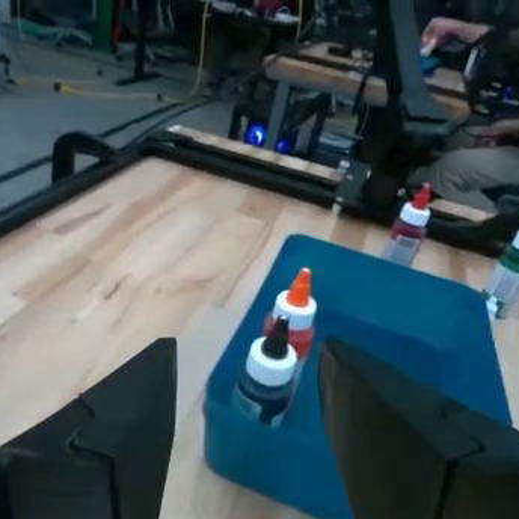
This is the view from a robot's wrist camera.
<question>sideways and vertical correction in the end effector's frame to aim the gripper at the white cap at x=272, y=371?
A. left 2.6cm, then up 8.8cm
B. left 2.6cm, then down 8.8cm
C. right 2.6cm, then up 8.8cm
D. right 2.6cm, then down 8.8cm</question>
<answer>D.</answer>
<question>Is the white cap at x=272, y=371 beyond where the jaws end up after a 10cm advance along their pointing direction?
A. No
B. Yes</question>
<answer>B.</answer>
